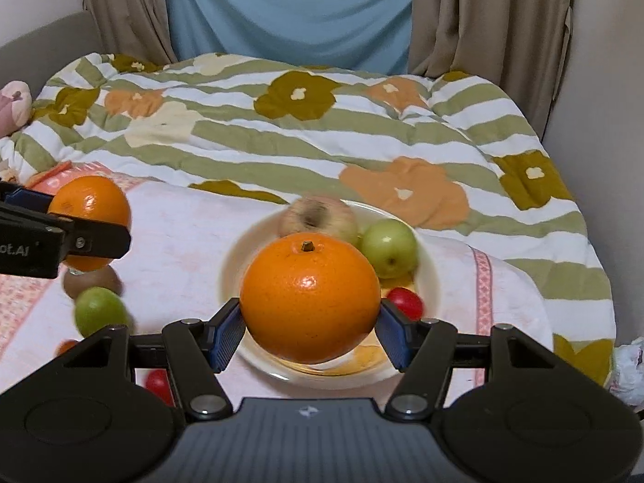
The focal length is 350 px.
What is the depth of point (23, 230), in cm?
8.9
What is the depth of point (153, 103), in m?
1.005
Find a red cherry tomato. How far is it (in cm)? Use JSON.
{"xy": [158, 383], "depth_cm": 22.0}
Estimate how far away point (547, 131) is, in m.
1.130
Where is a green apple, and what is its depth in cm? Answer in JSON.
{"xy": [387, 244], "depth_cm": 29.4}
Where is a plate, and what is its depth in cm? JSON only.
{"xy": [364, 365], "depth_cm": 25.5}
